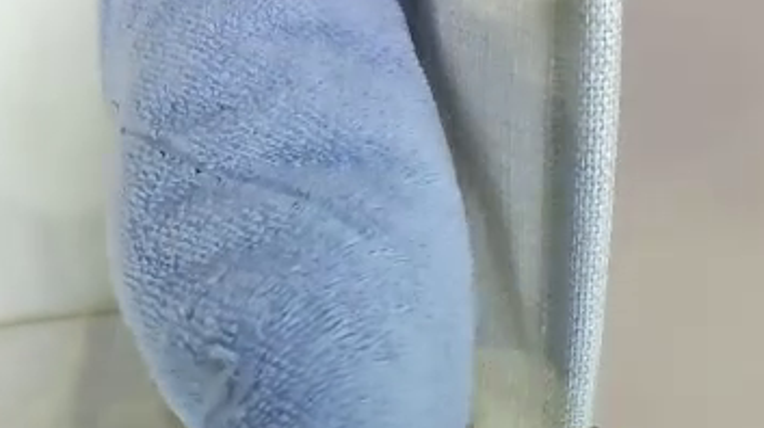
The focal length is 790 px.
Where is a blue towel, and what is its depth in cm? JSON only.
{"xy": [293, 262], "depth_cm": 13.0}
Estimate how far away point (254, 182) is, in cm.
13.7
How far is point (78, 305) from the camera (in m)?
0.283
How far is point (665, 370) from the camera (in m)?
0.361
